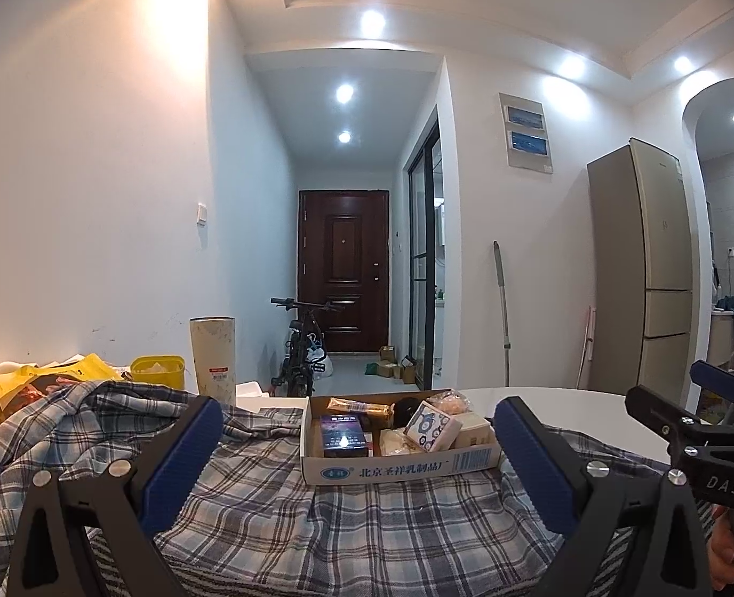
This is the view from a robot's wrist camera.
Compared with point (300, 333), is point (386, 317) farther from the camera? Yes.
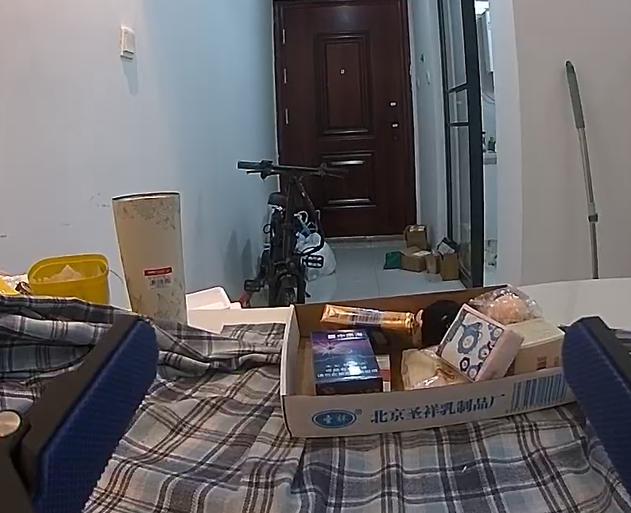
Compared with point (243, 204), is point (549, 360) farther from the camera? No.
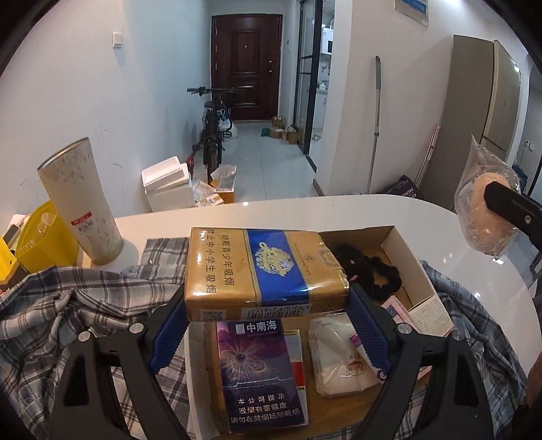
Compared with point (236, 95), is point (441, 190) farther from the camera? No.
